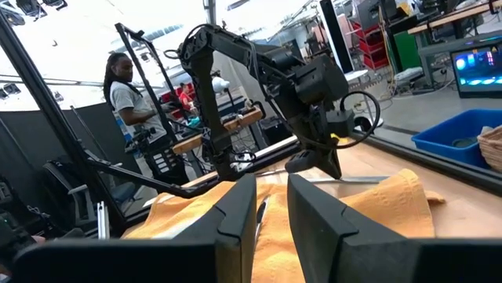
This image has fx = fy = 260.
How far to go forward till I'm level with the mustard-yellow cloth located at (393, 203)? Estimated 18.7 cm.
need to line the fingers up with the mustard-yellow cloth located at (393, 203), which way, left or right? My answer: right.
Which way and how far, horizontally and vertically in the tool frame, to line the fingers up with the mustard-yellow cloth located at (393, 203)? It's 17.7 cm to the right and 13.9 cm down in the gripper's frame.
